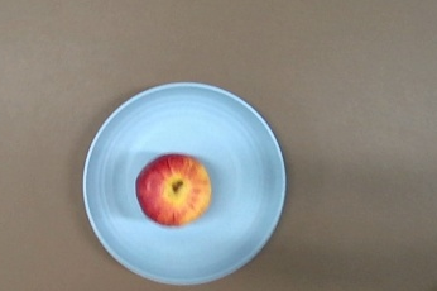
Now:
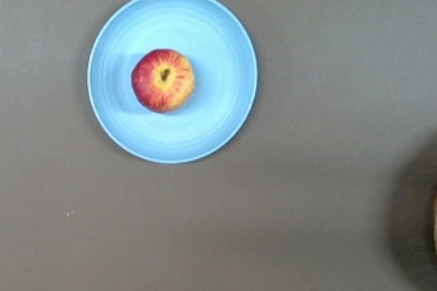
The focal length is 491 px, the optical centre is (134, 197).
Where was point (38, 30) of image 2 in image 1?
[27, 119]
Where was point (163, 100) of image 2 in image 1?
[174, 217]
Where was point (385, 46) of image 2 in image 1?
[433, 154]
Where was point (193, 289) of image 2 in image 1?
out of view
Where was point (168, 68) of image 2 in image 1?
[181, 180]
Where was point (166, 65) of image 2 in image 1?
[179, 175]
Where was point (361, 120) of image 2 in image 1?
[403, 238]
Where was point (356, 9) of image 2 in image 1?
[401, 112]
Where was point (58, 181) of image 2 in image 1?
out of view
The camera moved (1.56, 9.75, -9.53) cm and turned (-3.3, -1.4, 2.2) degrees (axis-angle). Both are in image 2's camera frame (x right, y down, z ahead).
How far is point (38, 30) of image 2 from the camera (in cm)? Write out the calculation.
In image 1: (27, 119)
Lens distortion: small
Without the rotation = (27, 119) rotated by (3.3, 1.4, -2.2) degrees = (35, 94)
Shift in y = 94 - 30 = 64 px
Pixels from centre = 94 - 197 = -103 px
Depth = (focal length * move down - pixels from centre * move ahead) / shift = (491 * 9.75 - (-103) * (-9.53)) / 64 = (4787.25 - 981.59) / 64 = 3805.66 / 64 = 59.5 cm
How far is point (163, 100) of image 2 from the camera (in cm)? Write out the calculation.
In image 1: (174, 217)
Lens distortion: small
Without the rotation = (174, 217) rotated by (3.3, 1.4, -2.2) degrees = (186, 187)
Shift in y = 187 - 100 = 87 px
Pixels from centre = 187 - 197 = -10 px
Depth = (focal length * move down - pixels from centre * move ahead) / shift = (491 * 9.75 - (-10) * (-9.53)) / 87 = (4787.25 - 95.3) / 87 = 4691.95 / 87 = 53.9 cm
